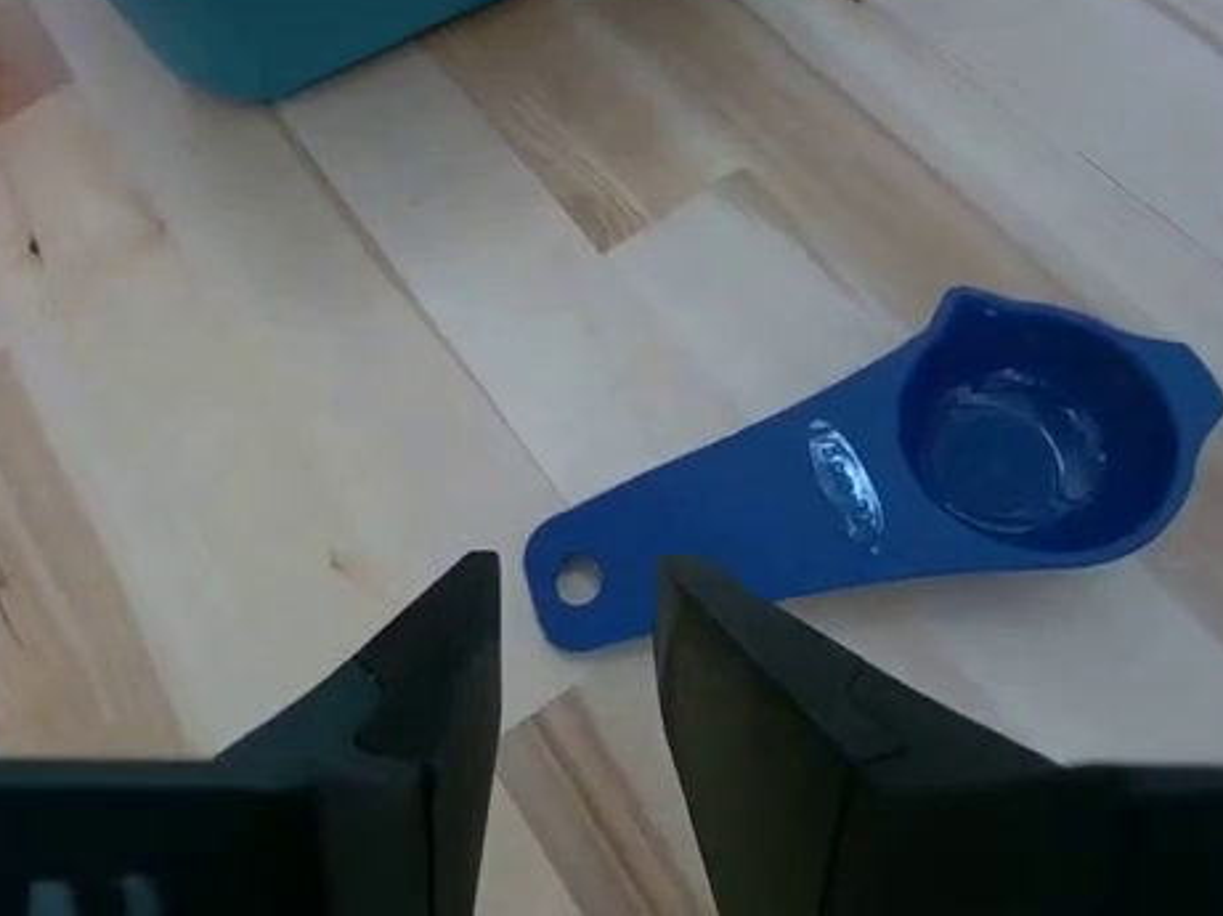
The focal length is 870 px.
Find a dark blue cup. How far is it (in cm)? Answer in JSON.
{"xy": [998, 452], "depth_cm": 17.7}
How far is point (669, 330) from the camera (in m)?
0.203
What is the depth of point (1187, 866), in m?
0.034
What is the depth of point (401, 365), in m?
0.207
